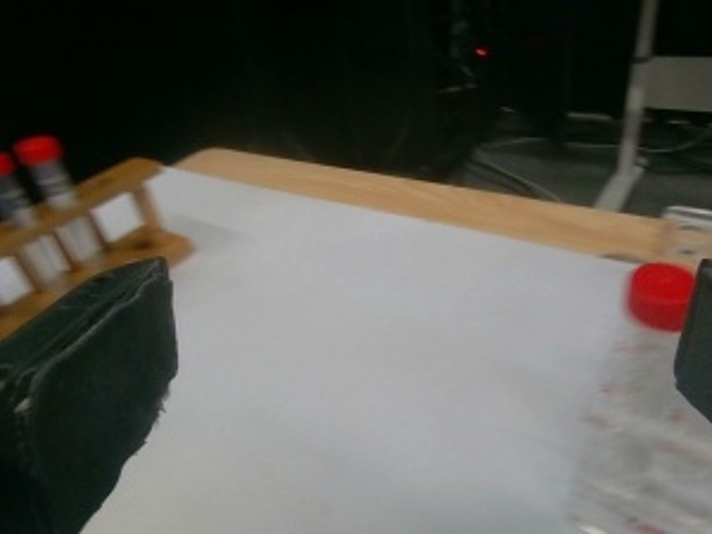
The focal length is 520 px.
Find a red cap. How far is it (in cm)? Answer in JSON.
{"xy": [660, 288], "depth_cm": 14.9}
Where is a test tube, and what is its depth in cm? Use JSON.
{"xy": [39, 148], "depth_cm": 33.1}
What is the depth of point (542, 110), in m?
1.727
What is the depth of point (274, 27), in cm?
152.3
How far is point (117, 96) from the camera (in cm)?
128.8
